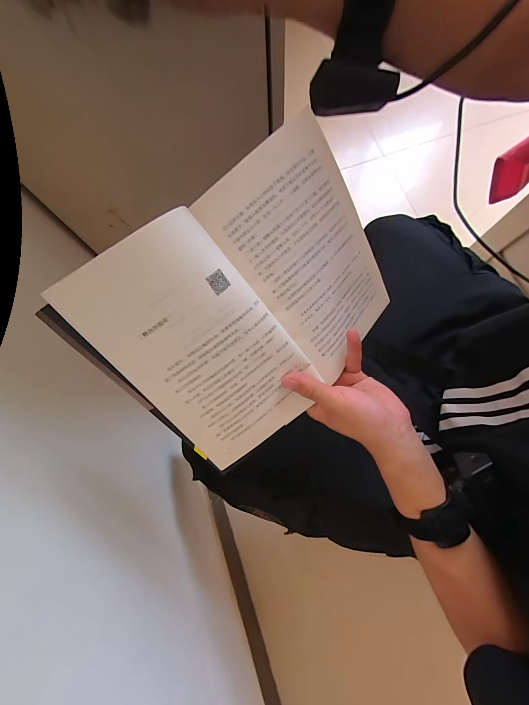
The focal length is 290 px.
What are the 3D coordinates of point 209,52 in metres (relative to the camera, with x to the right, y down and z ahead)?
(-0.053, -0.288, 0.274)

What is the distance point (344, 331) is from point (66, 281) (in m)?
0.24

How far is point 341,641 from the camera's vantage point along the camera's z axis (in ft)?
2.18

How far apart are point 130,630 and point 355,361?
2.398 feet

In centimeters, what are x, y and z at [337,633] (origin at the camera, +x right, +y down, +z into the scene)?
(16.9, 65.2, 66.5)

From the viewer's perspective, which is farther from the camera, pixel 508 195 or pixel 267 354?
pixel 508 195

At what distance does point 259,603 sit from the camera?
0.67m

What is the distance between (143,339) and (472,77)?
0.34 meters

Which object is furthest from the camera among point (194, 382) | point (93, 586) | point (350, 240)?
point (93, 586)

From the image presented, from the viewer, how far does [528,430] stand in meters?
0.26

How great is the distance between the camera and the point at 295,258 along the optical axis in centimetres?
25.4

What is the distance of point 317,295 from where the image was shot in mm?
269

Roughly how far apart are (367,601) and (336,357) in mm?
711

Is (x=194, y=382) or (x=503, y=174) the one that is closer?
(x=194, y=382)

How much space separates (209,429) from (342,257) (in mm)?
205

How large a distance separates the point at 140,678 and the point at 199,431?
0.65m

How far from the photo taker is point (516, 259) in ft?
2.27

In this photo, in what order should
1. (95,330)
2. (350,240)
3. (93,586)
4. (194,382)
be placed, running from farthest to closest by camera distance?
(93,586), (350,240), (194,382), (95,330)

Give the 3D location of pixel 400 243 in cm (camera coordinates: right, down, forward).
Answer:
(26.3, -21.1, 55.5)

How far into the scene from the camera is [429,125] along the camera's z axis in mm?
858

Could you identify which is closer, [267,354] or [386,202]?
[267,354]

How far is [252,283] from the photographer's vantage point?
10.01 inches

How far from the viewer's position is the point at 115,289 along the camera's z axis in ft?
0.64
